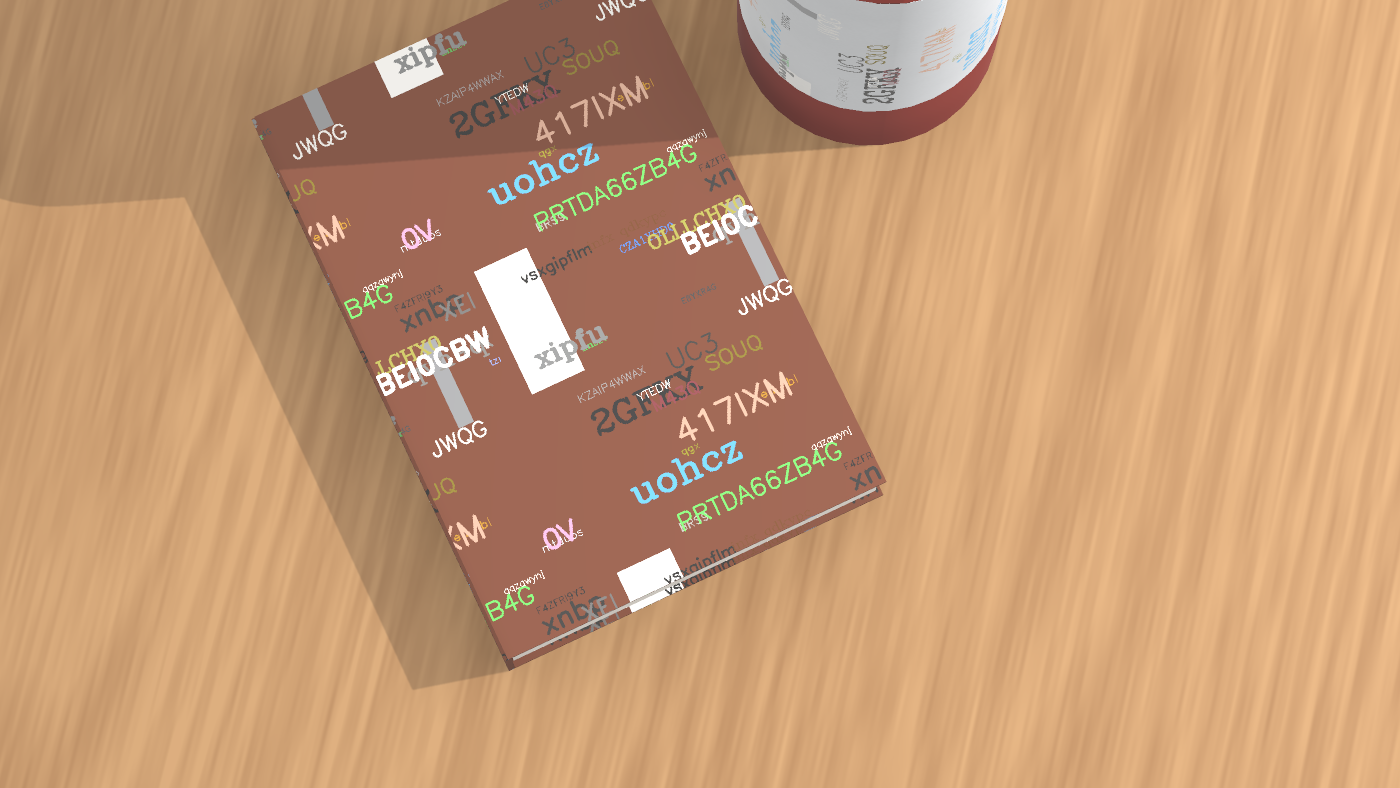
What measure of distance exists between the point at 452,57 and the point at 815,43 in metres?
0.12

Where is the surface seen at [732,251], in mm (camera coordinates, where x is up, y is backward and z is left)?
(40, -1179, -9)

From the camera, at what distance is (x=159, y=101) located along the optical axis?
3.979 ft

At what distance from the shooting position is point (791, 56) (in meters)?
1.14

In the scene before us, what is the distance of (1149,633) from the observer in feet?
3.88

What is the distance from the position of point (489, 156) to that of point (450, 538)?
109 millimetres

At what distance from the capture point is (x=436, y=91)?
1188 millimetres

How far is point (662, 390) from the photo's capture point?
1172 millimetres

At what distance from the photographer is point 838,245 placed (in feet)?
3.95

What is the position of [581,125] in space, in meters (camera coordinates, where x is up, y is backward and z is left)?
(0.076, -1.186, 0.034)

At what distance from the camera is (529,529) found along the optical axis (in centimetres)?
116.5

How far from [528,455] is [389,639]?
0.221 feet

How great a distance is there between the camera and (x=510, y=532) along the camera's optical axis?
45.87 inches

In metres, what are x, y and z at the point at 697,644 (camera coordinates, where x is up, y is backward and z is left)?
(-0.071, -1.184, 0.001)

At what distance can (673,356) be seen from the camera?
117.4 centimetres

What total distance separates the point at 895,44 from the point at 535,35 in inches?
5.26

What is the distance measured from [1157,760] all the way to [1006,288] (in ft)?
0.46

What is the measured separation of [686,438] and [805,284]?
64mm
